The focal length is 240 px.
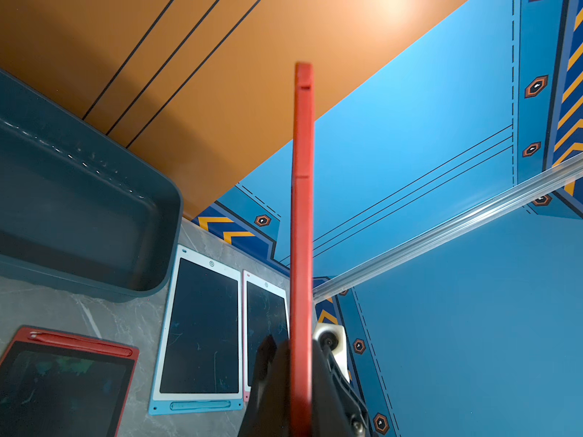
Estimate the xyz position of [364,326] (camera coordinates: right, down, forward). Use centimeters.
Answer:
(25.6, 35.3, 85.0)

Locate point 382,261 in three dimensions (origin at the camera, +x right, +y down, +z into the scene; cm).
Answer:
(33.6, 14.6, 88.8)

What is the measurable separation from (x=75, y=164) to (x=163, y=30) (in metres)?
0.265

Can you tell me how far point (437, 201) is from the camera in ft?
2.401

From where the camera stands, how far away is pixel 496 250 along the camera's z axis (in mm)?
713

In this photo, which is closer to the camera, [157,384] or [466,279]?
[157,384]

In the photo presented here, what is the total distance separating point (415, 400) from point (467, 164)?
0.626m

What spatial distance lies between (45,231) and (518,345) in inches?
39.31

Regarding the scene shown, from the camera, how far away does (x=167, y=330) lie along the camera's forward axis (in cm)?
44.2

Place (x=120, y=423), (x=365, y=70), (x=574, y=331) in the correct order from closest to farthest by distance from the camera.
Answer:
(x=120, y=423)
(x=365, y=70)
(x=574, y=331)

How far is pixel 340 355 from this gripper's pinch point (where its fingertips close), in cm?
17.6

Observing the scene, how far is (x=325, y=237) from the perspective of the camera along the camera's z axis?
780mm

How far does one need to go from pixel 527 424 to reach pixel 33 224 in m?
1.011

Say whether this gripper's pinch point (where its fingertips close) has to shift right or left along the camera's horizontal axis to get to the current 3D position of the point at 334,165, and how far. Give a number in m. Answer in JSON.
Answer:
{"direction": "right", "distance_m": 0.101}

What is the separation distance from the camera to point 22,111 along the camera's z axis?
1.241 ft

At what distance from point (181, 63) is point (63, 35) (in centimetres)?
15.4

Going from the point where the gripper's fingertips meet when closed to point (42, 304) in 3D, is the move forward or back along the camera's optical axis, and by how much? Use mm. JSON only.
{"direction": "forward", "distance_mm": 236}

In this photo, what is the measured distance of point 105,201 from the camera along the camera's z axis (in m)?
0.458

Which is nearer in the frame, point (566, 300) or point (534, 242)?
point (566, 300)

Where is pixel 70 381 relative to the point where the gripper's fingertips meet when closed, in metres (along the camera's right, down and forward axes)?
(-0.279, 0.141, 0.222)

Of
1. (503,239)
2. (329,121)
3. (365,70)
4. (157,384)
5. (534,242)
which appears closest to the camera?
(157,384)

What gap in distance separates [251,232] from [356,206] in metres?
0.310

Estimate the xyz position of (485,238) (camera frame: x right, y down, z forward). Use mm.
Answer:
(609, 58, 745)

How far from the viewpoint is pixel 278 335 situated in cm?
67.4

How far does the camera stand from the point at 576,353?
53.8 centimetres

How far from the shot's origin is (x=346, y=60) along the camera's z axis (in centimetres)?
42.3

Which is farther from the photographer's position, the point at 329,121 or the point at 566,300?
the point at 566,300
